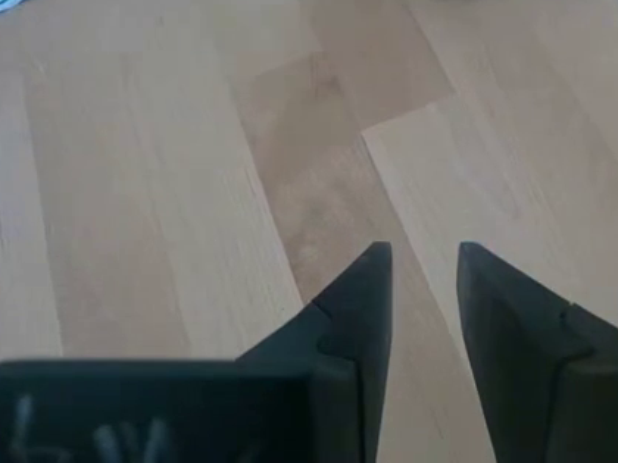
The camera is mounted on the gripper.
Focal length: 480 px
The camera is 18 centimeters above the table.
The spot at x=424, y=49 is 0 centimeters above the table.
